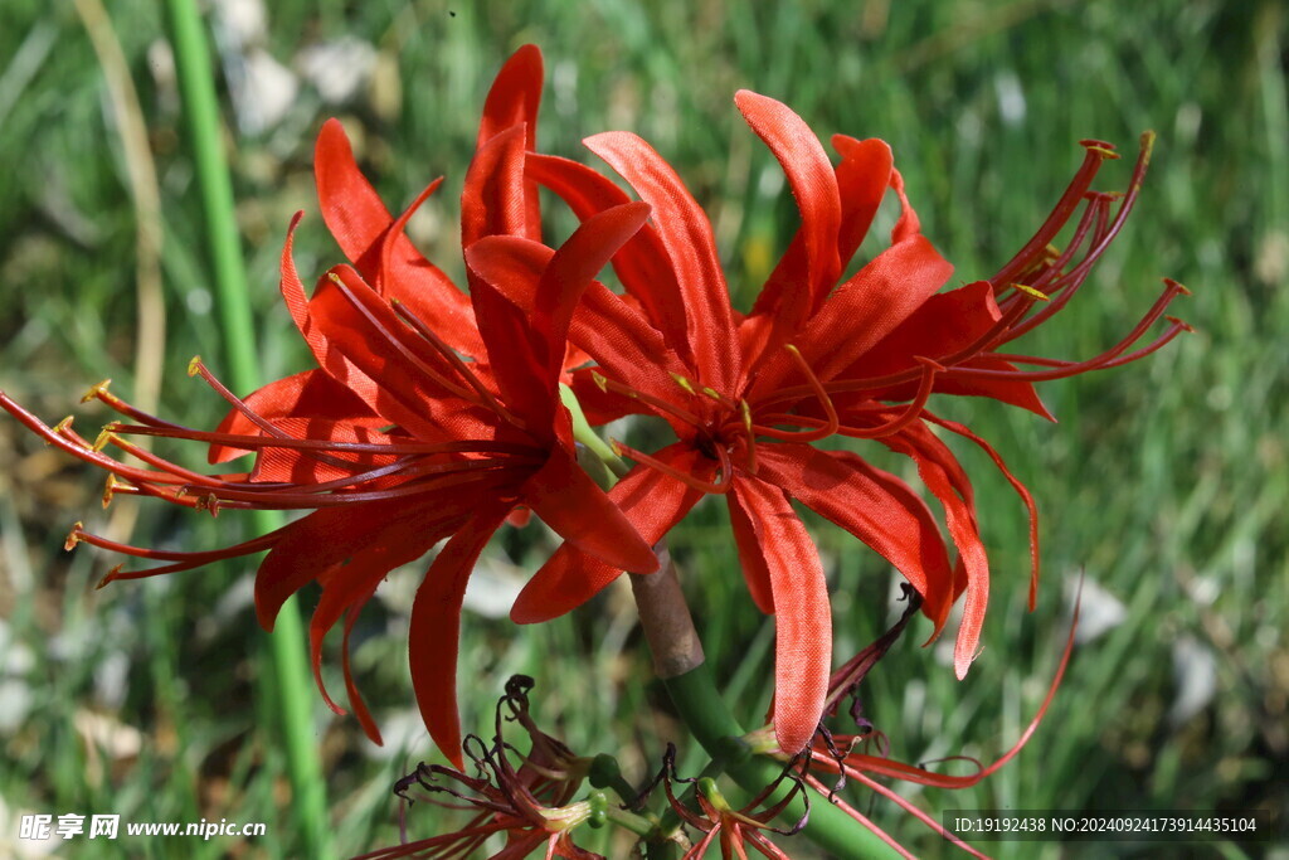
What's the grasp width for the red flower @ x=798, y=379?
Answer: About 89 mm across.
